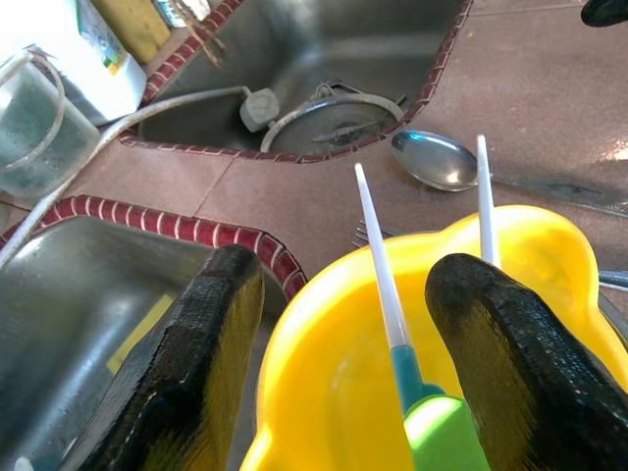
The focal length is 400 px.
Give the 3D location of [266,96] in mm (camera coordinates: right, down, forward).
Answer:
(-74, -206, 590)

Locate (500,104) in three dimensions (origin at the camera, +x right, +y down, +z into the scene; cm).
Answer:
(12.5, -8.8, 26.7)

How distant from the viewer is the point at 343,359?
162 millimetres

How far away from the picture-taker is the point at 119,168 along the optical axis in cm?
37.6

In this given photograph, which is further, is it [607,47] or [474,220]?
[607,47]

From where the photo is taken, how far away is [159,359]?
6.1 cm

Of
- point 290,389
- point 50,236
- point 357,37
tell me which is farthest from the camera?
point 357,37

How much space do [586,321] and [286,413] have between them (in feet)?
0.33

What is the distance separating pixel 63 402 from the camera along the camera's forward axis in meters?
0.41

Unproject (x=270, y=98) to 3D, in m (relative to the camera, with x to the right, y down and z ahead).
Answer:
(-0.068, -0.203, 0.592)

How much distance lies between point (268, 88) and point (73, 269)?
0.37 m

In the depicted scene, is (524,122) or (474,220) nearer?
(474,220)

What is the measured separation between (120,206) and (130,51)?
0.844 ft

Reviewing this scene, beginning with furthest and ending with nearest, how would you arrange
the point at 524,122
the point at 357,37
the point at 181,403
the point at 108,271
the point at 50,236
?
the point at 357,37 > the point at 108,271 > the point at 50,236 > the point at 524,122 > the point at 181,403

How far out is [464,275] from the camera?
0.295ft

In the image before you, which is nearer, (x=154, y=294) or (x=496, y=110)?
(x=496, y=110)

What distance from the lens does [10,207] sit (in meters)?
0.37

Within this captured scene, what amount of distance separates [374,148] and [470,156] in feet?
0.23

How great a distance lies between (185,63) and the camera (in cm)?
49.2

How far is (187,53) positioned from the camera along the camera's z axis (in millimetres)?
500

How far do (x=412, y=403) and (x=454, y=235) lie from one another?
6.9cm

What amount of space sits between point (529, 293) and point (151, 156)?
36.3 cm

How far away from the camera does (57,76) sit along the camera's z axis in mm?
363
